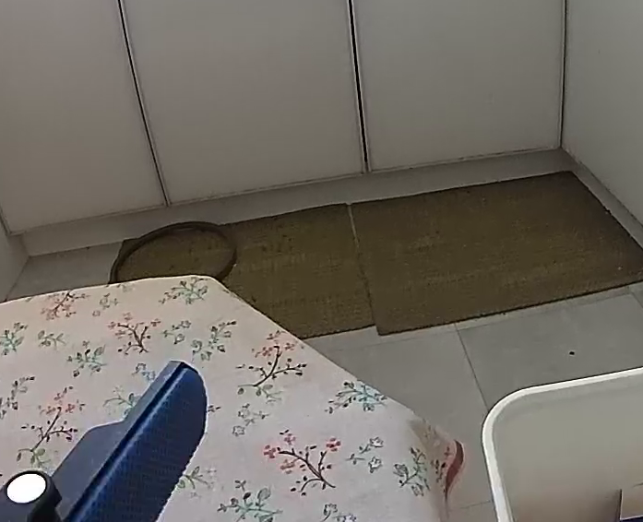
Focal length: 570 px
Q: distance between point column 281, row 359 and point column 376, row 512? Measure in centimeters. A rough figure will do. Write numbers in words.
Seventeen centimetres
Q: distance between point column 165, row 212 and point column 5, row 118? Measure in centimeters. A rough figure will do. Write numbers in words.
Thirty-nine centimetres
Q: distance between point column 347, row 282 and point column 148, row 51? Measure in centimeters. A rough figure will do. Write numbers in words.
Fifty-four centimetres
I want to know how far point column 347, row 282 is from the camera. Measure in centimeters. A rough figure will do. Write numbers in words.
Ninety-six centimetres
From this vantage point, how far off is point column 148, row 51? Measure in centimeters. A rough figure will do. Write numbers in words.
Ninety-three centimetres
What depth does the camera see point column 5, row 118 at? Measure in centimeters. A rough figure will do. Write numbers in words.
Ninety-eight centimetres
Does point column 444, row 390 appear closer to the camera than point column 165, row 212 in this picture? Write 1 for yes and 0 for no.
1
